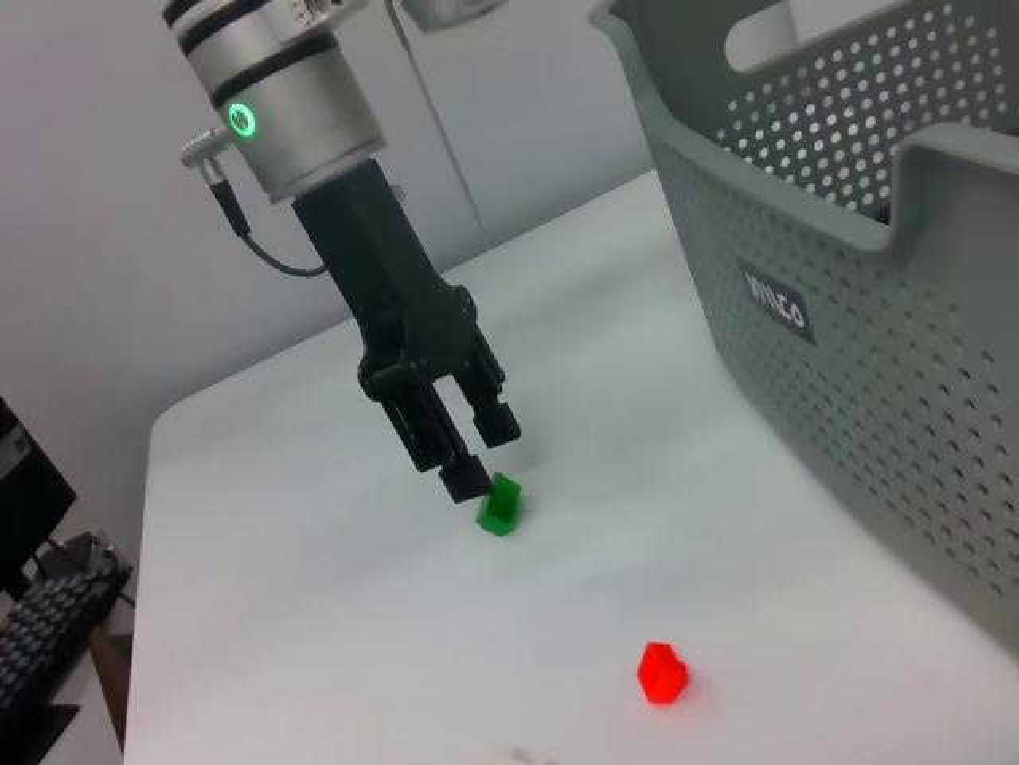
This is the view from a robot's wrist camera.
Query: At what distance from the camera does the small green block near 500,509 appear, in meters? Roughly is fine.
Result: The small green block near 500,509 sits about 0.49 meters away.
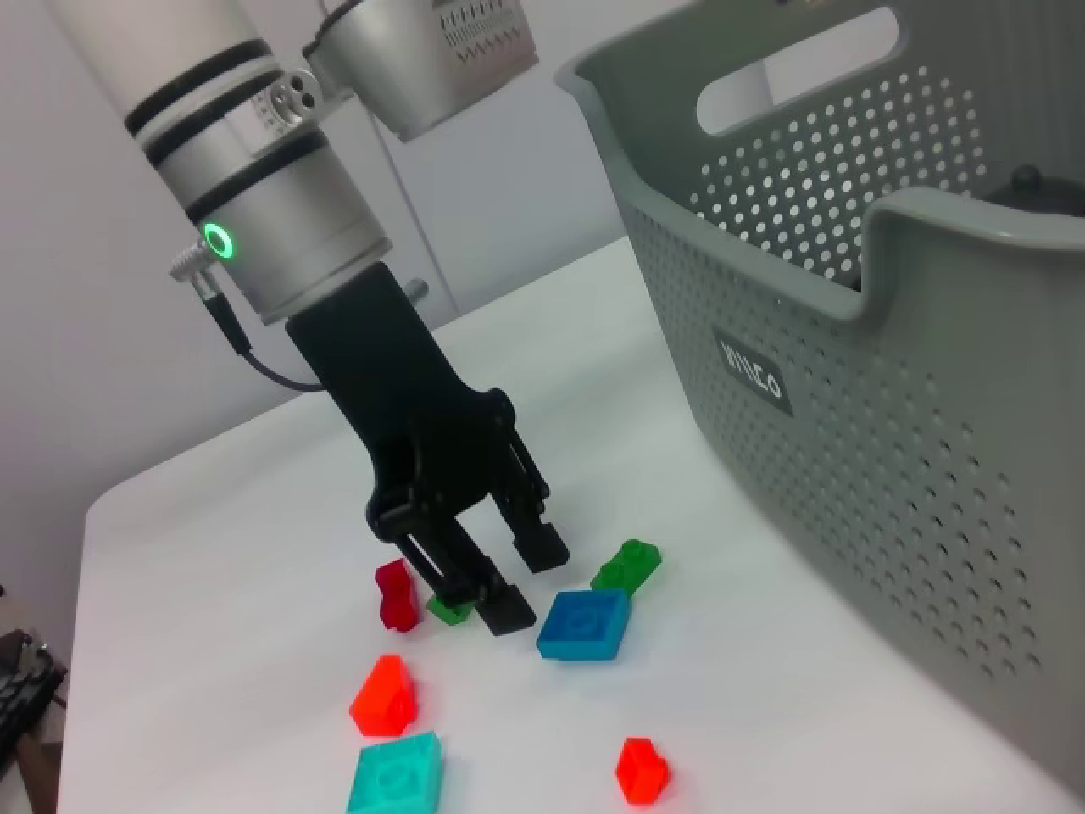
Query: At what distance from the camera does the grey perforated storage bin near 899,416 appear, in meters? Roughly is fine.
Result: The grey perforated storage bin near 899,416 sits about 0.28 meters away.
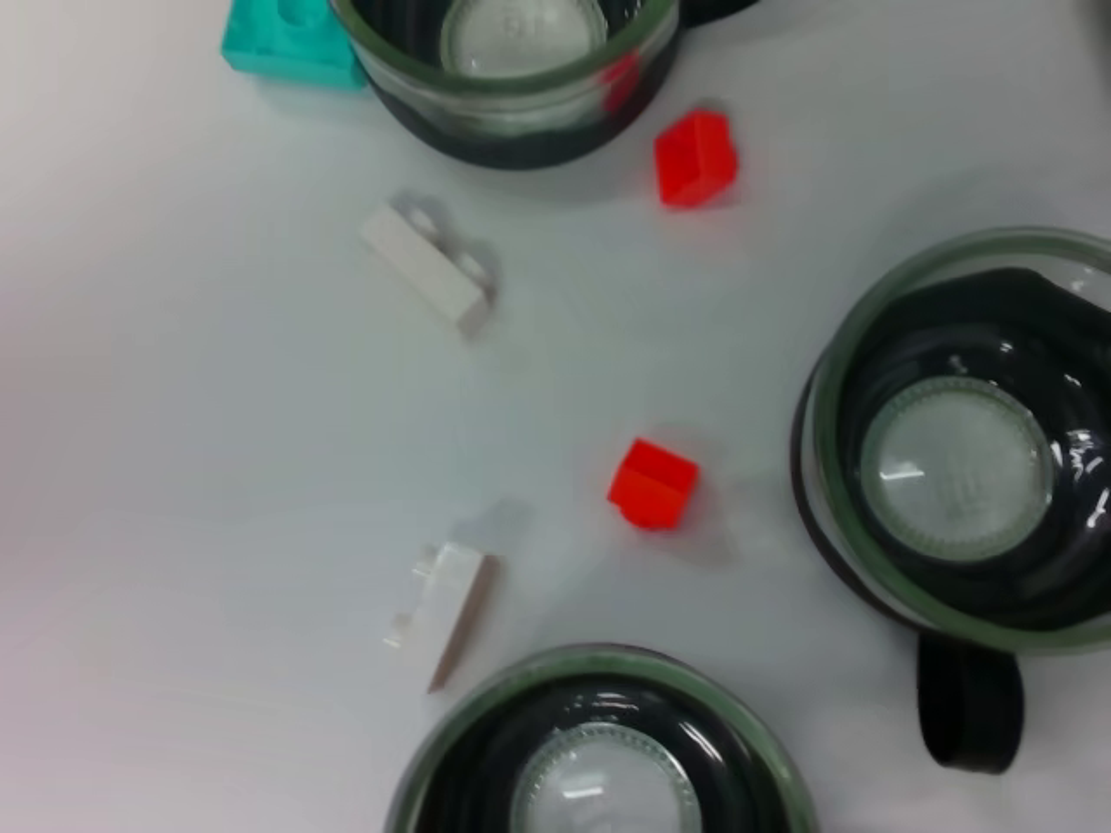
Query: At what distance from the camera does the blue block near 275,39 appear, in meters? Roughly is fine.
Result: The blue block near 275,39 sits about 0.25 meters away.
